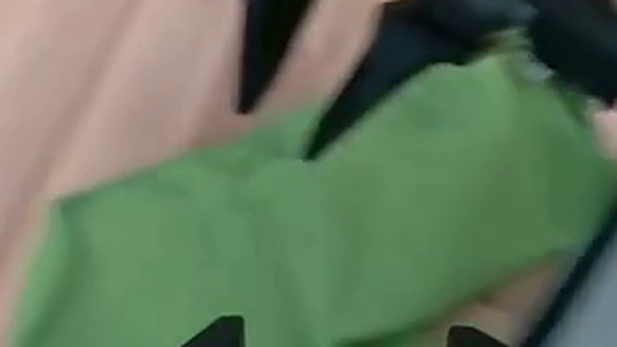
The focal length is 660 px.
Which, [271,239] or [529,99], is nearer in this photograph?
[271,239]

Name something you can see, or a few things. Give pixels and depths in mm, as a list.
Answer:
- towel [307, 273]: 315 mm

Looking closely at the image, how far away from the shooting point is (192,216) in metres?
0.31

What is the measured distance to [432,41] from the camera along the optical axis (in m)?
0.20

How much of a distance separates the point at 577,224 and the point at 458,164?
0.08m

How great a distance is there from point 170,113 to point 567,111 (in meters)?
0.24

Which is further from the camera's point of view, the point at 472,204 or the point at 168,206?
the point at 472,204

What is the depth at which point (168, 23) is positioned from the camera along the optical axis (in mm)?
343

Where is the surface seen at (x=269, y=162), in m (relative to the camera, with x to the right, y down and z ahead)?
(-0.020, -0.005, 0.331)

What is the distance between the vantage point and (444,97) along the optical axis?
370mm

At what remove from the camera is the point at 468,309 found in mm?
335

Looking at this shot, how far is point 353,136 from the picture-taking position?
13.70 inches

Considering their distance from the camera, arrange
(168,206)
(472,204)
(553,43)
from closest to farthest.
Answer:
(553,43) → (168,206) → (472,204)

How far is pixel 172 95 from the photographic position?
330 millimetres

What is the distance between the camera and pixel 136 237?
298 mm

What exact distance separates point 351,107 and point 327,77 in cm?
13.8

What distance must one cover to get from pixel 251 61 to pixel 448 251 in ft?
0.53

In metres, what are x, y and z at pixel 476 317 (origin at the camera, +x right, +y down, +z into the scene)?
(0.087, 0.075, 0.335)
